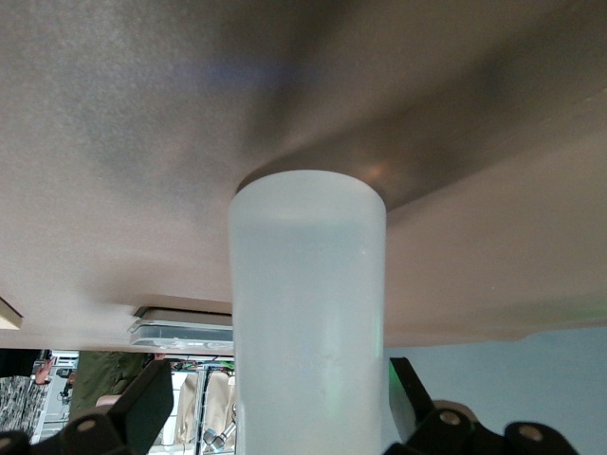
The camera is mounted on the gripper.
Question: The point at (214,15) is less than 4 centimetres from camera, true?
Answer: No

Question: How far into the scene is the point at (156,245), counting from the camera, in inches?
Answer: It's 9.1 inches away.

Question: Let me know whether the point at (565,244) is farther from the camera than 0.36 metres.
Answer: No

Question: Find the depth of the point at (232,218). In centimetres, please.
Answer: It's about 15.4 centimetres away.

